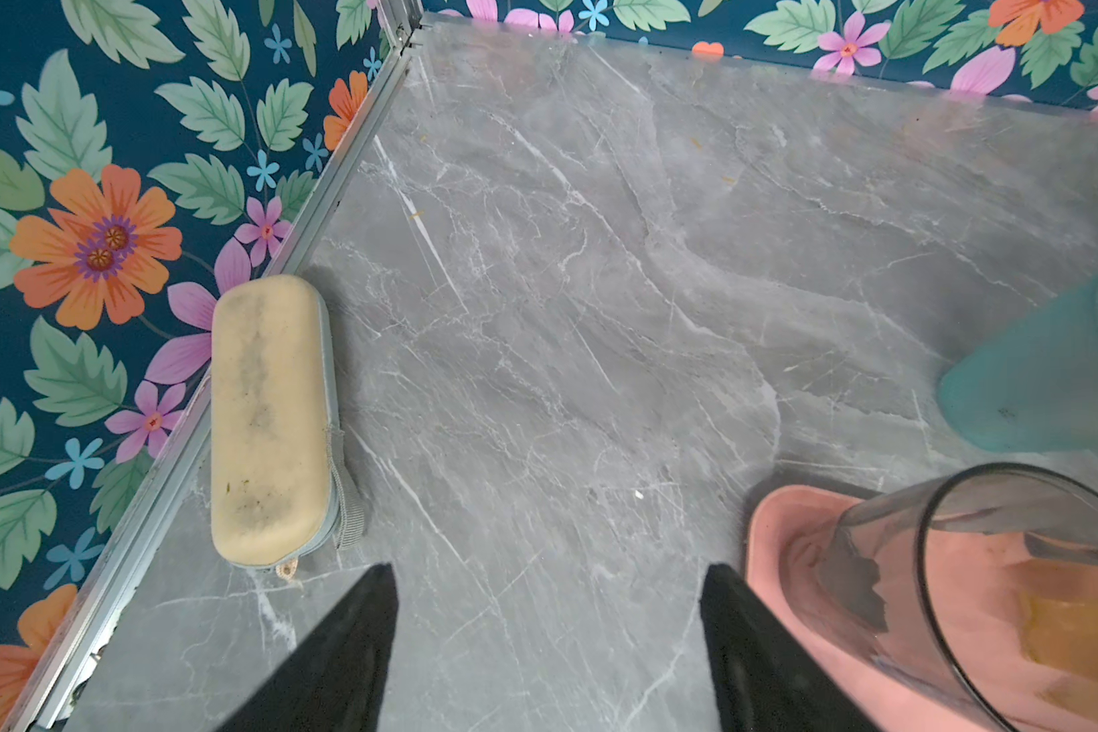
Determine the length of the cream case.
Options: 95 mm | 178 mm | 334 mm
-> 178 mm
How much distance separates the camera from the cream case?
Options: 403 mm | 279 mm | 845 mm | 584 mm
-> 279 mm
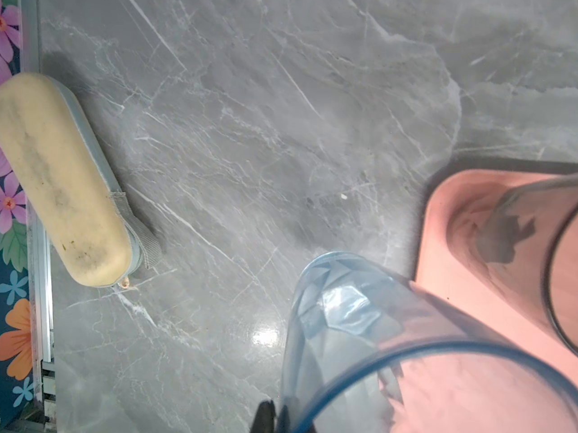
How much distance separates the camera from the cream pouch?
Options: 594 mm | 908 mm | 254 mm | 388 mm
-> 254 mm
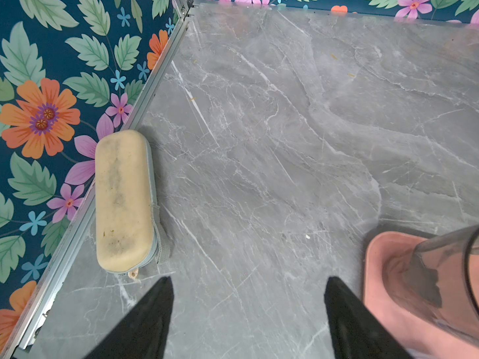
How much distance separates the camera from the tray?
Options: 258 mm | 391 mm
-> 258 mm
